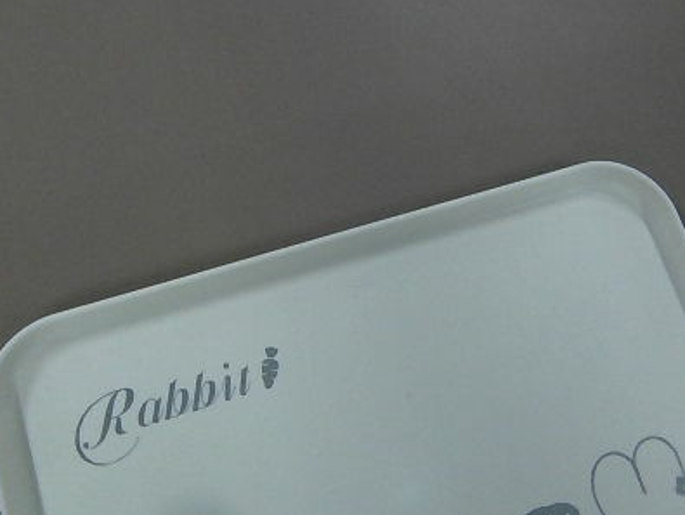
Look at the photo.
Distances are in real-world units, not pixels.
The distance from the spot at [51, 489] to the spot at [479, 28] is 0.282 m.
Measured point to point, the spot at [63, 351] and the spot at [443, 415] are 0.161 m apart.
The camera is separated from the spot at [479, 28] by 0.391 m.
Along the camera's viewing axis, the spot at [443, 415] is 0.347 m out.
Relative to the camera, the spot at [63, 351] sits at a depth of 0.337 m.
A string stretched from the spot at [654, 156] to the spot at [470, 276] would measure 0.111 m.
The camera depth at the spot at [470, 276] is 0.362 m.
